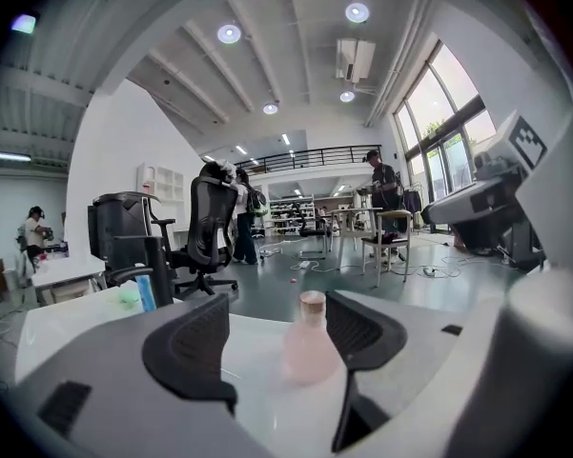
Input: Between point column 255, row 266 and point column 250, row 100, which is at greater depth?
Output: Point column 250, row 100
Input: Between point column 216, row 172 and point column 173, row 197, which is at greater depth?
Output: Point column 173, row 197
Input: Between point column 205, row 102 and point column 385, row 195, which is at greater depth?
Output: Point column 205, row 102
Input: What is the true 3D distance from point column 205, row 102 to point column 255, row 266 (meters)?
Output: 6.35 metres
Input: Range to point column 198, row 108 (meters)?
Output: 4.20 metres
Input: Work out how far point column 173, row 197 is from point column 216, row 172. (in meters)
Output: 2.26 metres
